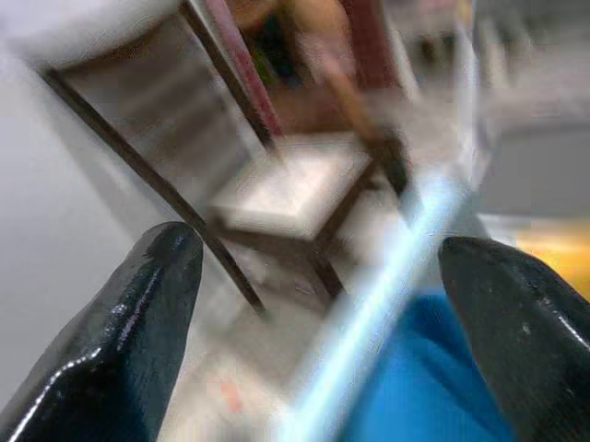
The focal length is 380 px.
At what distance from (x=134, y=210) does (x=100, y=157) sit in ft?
0.50

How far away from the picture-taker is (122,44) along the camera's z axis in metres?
0.85

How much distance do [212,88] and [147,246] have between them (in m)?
1.04

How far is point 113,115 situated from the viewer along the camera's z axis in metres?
0.86

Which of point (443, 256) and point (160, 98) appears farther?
point (160, 98)

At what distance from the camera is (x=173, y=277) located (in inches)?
3.03

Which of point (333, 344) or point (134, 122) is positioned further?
point (134, 122)

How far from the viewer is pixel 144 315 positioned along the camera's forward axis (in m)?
0.06

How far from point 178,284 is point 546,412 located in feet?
0.24

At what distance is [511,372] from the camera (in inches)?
2.87

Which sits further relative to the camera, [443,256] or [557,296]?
[443,256]

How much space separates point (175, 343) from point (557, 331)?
0.07 meters

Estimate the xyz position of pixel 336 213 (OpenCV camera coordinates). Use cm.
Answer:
(7.9, -1.3, 73.7)

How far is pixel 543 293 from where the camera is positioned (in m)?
0.07

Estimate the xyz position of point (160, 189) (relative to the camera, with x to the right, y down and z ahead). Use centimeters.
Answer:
(-32.9, -7.3, 89.1)

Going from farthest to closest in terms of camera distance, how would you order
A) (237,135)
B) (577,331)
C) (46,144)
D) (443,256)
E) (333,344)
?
(237,135) > (46,144) > (333,344) > (443,256) > (577,331)

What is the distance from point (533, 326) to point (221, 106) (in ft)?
3.56

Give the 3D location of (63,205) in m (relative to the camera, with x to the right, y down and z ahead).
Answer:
(-0.534, -0.032, 0.837)

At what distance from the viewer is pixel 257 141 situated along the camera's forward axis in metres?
1.17

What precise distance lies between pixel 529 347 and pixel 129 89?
978 mm

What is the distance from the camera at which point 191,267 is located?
9.0 cm

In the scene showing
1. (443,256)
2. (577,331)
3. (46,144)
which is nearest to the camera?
(577,331)

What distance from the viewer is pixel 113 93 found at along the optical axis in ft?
2.80
